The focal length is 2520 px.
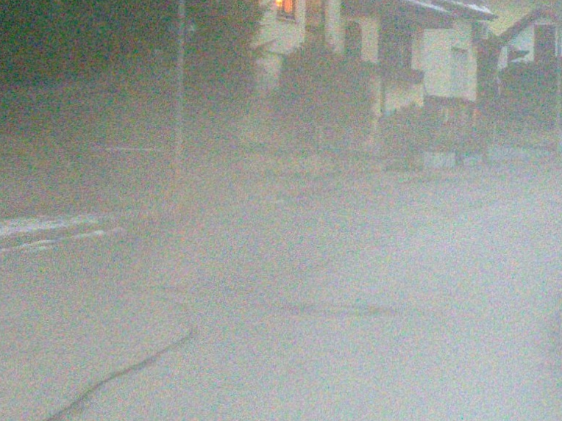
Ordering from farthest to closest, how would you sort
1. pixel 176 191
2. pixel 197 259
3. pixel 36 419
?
pixel 176 191, pixel 197 259, pixel 36 419

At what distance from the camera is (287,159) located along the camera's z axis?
54260mm

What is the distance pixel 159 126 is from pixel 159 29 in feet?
5.65

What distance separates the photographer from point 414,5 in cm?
6260

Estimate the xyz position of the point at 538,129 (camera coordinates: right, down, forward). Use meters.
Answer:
(7.58, -2.37, 73.97)

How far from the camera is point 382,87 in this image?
57.6 m

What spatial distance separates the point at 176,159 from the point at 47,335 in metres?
26.0

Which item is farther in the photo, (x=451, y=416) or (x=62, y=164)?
(x=62, y=164)

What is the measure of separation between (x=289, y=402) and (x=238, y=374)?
1479 mm

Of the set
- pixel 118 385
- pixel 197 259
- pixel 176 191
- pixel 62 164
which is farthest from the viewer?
pixel 176 191

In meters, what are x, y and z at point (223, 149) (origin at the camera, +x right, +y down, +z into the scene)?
(-1.00, -1.07, 44.73)

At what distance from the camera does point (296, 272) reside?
2297 cm

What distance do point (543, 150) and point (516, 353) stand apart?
5485cm

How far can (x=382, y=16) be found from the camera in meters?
62.8

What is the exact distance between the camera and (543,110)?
74171mm

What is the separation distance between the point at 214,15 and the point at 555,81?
30.8 metres

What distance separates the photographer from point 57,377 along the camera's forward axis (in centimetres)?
1361

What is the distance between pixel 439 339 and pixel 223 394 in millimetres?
3663

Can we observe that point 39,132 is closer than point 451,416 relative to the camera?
No

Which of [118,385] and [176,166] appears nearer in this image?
[118,385]

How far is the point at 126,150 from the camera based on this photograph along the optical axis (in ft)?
140

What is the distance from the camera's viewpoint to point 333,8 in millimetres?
62683

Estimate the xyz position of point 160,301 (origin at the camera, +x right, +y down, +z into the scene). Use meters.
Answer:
(-0.90, 0.68, 19.04)
